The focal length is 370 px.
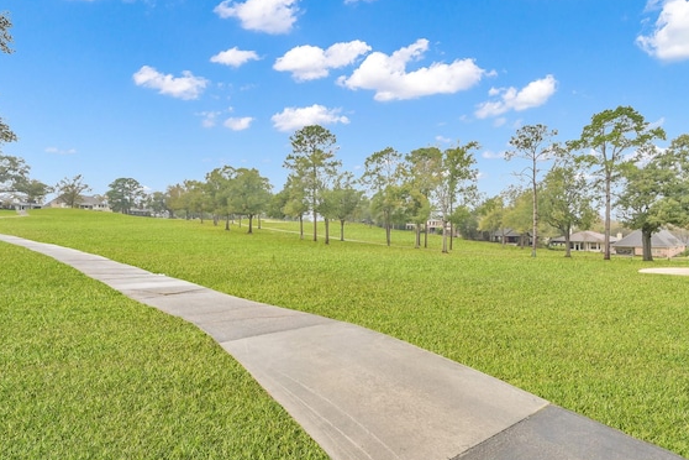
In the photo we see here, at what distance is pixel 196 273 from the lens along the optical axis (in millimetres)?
11652

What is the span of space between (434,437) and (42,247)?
19801 mm

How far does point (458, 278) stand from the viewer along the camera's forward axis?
1196 cm

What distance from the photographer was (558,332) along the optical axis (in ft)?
19.3

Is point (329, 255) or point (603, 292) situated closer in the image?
point (603, 292)

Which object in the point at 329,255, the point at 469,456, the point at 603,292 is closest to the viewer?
the point at 469,456

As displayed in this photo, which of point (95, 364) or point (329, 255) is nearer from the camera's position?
point (95, 364)

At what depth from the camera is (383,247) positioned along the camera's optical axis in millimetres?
32024

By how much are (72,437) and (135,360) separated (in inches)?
60.8

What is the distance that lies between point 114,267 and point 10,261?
9.95 ft

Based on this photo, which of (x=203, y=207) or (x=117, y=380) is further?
(x=203, y=207)

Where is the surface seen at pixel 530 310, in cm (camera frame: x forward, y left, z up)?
(740, -378, -165)

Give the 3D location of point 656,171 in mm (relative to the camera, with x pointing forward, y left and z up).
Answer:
(21802, -19035, 3564)

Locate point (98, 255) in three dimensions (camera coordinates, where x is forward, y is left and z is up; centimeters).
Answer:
(1552, 994, -103)

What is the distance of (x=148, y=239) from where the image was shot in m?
27.2

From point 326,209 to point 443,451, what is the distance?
29414 millimetres

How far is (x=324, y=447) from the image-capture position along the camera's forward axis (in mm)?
2776

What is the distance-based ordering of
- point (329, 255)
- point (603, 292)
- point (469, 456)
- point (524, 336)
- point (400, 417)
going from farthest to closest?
point (329, 255) > point (603, 292) > point (524, 336) > point (400, 417) > point (469, 456)

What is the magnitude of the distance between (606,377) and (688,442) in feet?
4.08

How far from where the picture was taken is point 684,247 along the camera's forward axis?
195 feet

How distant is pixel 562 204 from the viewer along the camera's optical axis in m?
27.8

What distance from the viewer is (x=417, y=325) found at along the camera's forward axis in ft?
20.3

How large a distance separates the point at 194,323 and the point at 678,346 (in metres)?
7.16
